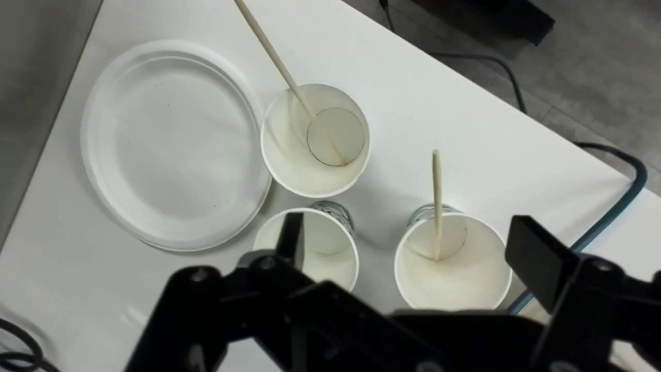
So how far away from us is the white plate at (175, 150) in this picture? (in meters)
Answer:
Approximately 0.427 m.
Report the depth value at the spot at (364, 182). (in meters)
Answer:
Estimated at 0.403 m.
Looking at this photo, what's the depth of the spot at (198, 79)? (in meters)
Answer:
About 0.409 m.
Check: the spot at (614, 253) nearer than 0.8 m to camera?
Answer:
yep
How much is the distance from the spot at (600, 347) to the white plate at (175, 150)? (in meters)
Answer:
It's about 0.428 m.
Checking: how far is the spot at (521, 245) from my camera right now? (in meters)
Answer:
Roughly 0.146 m.
Can you tell how far the spot at (146, 311) is from the camera? (in meters)
Answer:
0.472 m or so.
